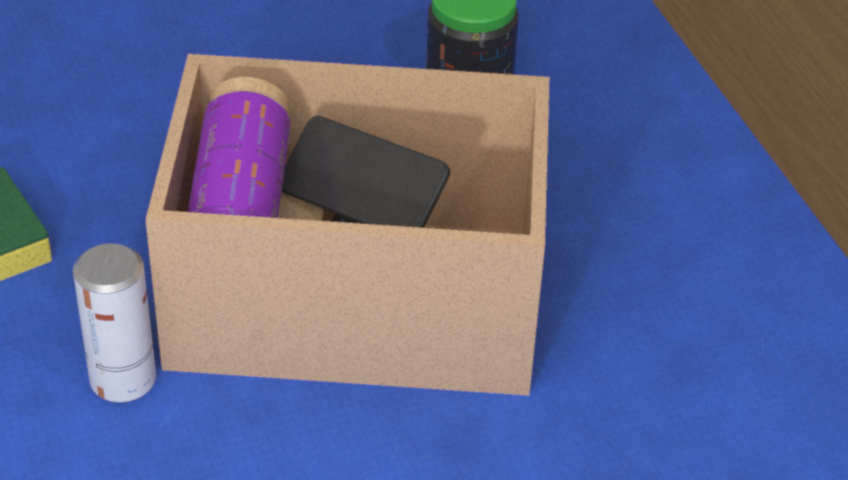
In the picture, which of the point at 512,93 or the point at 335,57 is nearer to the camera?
the point at 512,93

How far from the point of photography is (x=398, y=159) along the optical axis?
143.6cm

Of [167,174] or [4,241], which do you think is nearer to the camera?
[167,174]

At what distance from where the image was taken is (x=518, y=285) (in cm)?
138.7

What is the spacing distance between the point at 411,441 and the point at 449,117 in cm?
27.8

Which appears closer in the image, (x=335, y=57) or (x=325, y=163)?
(x=325, y=163)

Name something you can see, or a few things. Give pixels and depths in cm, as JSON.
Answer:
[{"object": "jar", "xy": [242, 150], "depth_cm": 141.3}]

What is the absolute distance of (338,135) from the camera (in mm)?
1470

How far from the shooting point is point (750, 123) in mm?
3152

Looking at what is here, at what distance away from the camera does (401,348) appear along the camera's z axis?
1445mm

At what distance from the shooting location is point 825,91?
126.80 inches

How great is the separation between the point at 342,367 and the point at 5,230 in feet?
1.052

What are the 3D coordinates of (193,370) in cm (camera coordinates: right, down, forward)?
(-18.8, 10.6, 148.0)

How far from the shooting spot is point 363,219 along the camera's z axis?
143.2cm

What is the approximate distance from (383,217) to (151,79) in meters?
0.421

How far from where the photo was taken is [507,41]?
1.693m

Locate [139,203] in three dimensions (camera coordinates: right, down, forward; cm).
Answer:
(-25.4, -3.3, 162.3)

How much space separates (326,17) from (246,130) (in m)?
0.426
